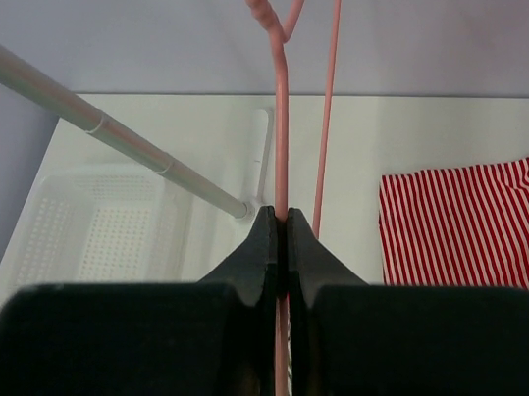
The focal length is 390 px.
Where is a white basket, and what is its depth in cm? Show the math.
Location: (105, 222)
Edge pixels: (25, 228), (186, 219)
Apparent size = √((186 − 25)² + (228 − 219)²) = 161 px
True size ≈ 26.1 cm
Distance from the camera = focal length × true size ÷ apparent size = 390 × 26.1 ÷ 161 = 63.2 cm
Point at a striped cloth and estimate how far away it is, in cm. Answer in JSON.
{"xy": [511, 223], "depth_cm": 49.5}
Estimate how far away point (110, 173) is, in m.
0.61
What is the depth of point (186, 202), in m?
0.67
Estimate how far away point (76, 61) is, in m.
0.70
